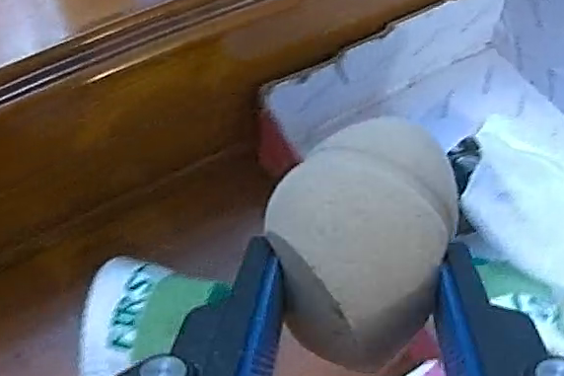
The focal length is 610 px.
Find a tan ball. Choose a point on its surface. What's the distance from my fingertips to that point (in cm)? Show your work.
Where the fingertips would meet: pixel (352, 260), depth ≈ 13.1 cm
Tan ball: pixel (358, 223), depth ≈ 10.7 cm
Ahead = object depth - fingertip depth = 10.7 - 13.1 = -2.4 cm
Right of the fingertips ≈ 0.1 cm
Down from the fingertips ≈ -1.3 cm
Straight-line distance = sqrt(ahead^2 + right^2 + down^2) = sqrt((-2.4)^2 + 0.1^2 + (-1.3)^2) = 2.7 cm
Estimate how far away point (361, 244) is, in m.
0.105
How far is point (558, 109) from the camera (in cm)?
33.3
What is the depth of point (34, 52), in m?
0.195
